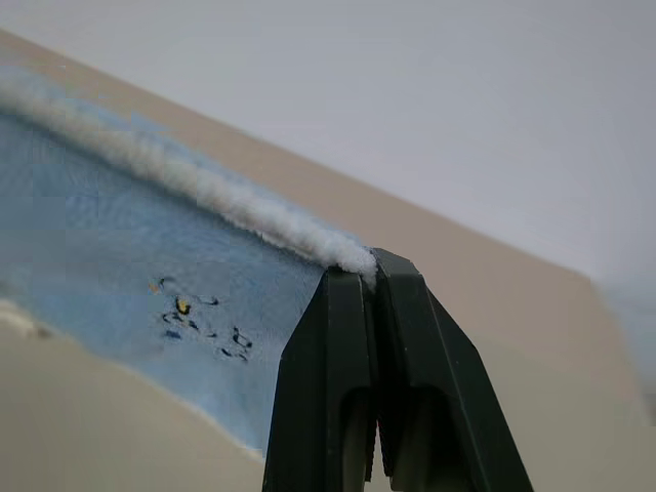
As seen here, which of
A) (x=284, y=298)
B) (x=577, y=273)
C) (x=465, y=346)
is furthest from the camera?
(x=577, y=273)

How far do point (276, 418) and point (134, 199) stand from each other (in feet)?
0.215

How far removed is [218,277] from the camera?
10.5 centimetres

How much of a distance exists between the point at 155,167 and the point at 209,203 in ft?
0.049

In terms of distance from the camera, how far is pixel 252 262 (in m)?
0.096

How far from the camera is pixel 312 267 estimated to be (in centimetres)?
8.5

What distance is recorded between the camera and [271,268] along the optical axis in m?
0.094

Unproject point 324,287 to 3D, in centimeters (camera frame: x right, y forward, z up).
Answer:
(0.0, 7.5, -0.8)

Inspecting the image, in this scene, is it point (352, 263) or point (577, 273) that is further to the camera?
point (577, 273)

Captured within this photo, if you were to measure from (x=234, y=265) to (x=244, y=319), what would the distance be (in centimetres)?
2.0

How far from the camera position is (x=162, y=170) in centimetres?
8.9

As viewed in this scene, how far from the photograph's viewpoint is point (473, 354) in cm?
6.7

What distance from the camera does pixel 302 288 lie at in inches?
3.66

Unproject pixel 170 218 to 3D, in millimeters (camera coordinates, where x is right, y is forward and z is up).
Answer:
(-37, 97, 6)

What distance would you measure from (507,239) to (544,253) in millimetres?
54

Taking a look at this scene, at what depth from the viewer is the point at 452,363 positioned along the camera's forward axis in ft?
0.209

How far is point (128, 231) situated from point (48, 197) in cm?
2.6

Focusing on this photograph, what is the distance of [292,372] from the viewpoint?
0.062 metres

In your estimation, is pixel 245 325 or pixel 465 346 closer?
pixel 465 346

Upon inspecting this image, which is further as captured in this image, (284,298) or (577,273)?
(577,273)

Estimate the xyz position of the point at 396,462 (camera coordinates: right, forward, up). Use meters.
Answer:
(0.012, 0.066, -0.036)

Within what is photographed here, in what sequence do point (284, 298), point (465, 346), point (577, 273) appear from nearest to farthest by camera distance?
point (465, 346), point (284, 298), point (577, 273)
